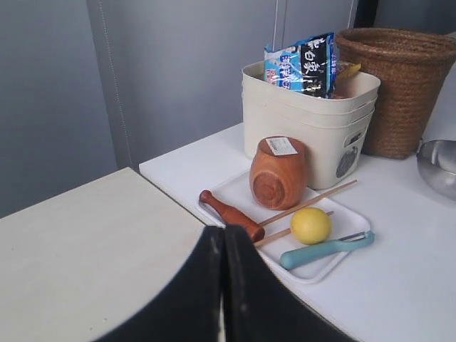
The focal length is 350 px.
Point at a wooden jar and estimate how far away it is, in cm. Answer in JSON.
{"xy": [278, 173], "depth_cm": 57.5}
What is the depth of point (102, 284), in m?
0.504
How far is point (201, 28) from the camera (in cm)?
116.2
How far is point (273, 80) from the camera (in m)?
0.660
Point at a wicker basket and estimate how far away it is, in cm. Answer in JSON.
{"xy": [399, 89], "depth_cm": 66.8}
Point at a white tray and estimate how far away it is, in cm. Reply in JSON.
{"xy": [340, 214], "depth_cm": 60.9}
